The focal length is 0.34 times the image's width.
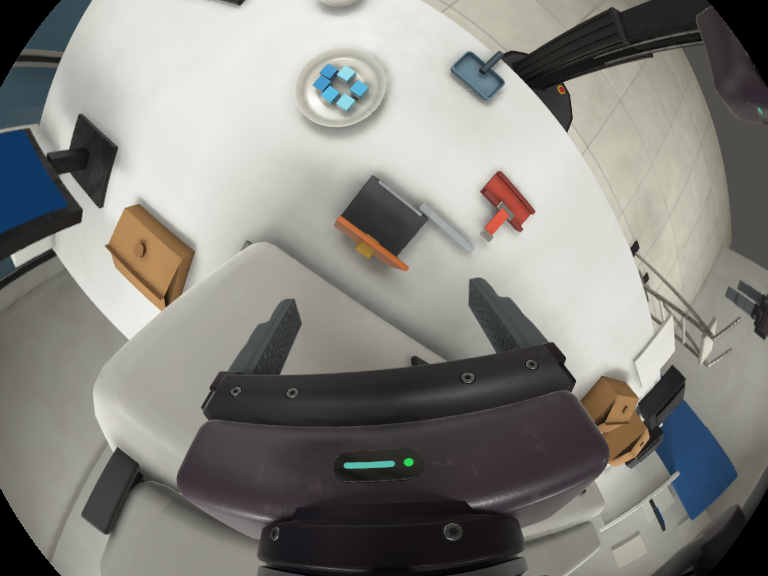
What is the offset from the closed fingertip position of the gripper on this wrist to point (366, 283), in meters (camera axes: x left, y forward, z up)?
(0.033, 0.342, 0.018)

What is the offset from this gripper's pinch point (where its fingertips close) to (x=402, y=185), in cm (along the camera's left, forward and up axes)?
(-3.3, 26.5, 18.7)

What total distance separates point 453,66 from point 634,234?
216.3cm

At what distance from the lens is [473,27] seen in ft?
2.838

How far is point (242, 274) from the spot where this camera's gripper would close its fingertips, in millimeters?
245

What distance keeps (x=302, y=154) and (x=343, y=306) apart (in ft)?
0.910

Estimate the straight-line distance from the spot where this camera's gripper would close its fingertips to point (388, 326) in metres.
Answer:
0.341

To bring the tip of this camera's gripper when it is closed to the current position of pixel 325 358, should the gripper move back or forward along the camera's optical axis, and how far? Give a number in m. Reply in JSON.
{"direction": "forward", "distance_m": 0.146}

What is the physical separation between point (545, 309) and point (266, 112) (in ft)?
2.377

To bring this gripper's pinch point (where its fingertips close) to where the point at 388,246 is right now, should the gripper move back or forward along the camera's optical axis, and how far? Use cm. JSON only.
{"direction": "forward", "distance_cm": 28.1}

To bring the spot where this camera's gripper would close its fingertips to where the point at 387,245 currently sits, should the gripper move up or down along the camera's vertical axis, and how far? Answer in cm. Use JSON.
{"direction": "up", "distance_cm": 8.2}

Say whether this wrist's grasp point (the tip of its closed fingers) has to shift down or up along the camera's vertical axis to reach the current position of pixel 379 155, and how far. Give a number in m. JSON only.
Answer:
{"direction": "up", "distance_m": 0.235}

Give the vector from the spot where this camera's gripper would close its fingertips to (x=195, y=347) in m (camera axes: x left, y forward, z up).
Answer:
(0.171, 0.027, -0.045)

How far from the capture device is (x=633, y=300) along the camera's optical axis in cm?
54.6

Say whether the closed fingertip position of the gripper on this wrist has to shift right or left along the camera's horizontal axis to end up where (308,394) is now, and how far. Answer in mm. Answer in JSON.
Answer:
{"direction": "left", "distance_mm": 21}

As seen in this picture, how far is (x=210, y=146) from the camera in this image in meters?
0.375

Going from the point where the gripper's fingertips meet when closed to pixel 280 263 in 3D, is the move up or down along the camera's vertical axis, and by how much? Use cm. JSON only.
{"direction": "up", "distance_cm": 4.9}

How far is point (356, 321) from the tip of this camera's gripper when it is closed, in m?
0.276

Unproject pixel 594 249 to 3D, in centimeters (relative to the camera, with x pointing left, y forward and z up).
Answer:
(-50.5, 47.9, 9.2)

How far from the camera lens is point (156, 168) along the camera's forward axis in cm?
37.7
